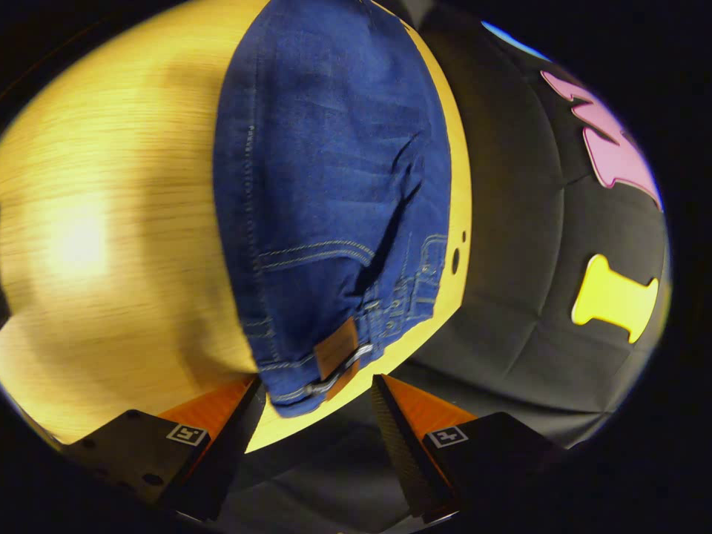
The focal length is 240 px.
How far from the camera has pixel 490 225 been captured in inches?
22.04

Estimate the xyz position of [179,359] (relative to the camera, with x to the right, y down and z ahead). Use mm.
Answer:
(-91, 56, 90)

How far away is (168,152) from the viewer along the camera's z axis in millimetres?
71

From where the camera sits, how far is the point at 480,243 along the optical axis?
0.599 meters

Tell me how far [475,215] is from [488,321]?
1.112 feet

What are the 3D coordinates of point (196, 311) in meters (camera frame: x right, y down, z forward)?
(-0.079, 0.025, 0.098)

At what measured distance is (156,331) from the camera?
81 millimetres

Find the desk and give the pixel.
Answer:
(97, 222)

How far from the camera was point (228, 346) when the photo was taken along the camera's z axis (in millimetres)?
114

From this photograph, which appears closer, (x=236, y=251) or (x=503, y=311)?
(x=236, y=251)

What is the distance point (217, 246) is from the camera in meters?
0.103

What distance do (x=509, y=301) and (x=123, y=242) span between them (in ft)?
2.375

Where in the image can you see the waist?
[327, 363]

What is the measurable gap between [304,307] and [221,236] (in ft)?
0.227

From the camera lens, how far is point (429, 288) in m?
0.327

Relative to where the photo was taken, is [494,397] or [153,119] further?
[494,397]

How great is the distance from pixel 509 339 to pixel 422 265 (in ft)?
1.665

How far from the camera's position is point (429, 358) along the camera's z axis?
31.09 inches

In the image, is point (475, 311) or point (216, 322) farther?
point (475, 311)
